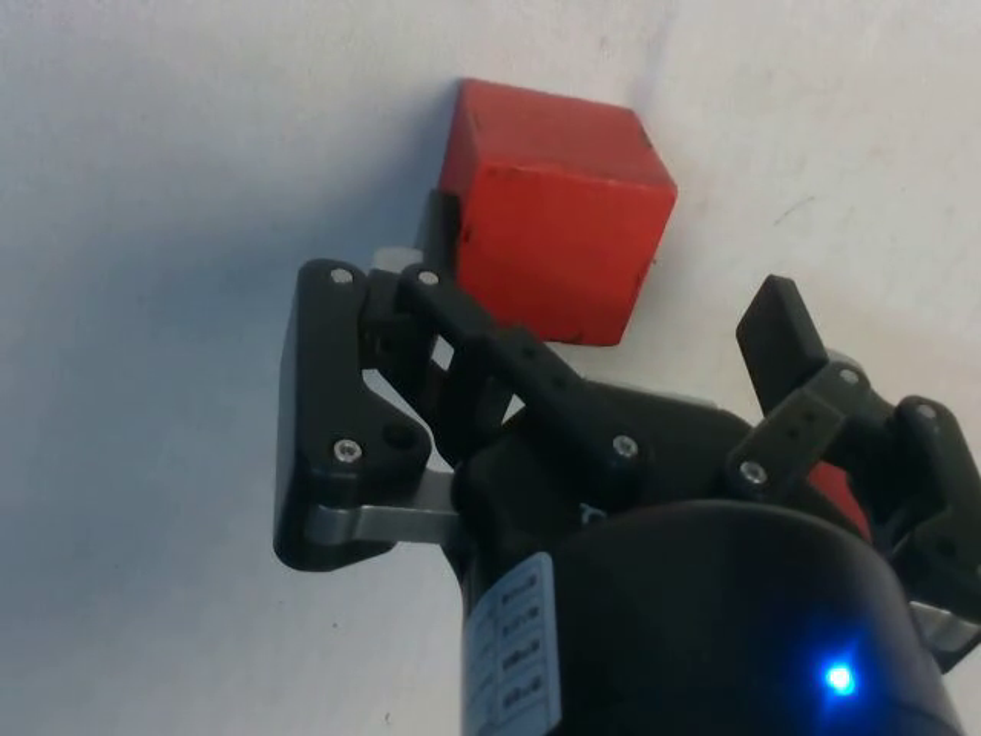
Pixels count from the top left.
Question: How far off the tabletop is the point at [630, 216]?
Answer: It's 60 mm up.

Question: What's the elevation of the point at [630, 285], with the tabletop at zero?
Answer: Its height is 59 mm.

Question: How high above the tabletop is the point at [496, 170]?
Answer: It's 59 mm up.

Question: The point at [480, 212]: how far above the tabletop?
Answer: Its height is 59 mm.

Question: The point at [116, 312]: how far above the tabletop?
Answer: It's 0 mm up.

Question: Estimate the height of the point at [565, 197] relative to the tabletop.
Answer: It's 59 mm up.

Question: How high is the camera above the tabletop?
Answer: It's 253 mm up.

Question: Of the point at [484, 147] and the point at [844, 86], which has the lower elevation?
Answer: The point at [844, 86] is lower.

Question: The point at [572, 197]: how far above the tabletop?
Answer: Its height is 59 mm.

